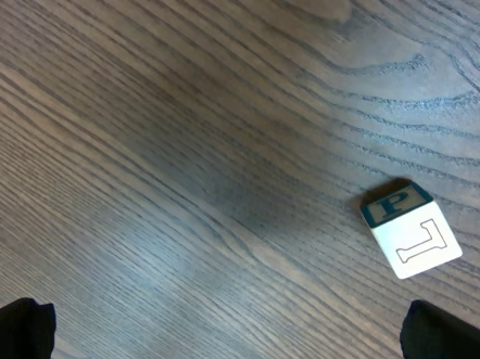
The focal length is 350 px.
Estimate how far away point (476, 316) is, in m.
0.196
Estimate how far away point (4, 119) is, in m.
0.214
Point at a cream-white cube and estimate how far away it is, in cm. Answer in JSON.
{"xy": [404, 218], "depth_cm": 15.6}
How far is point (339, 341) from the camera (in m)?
0.218
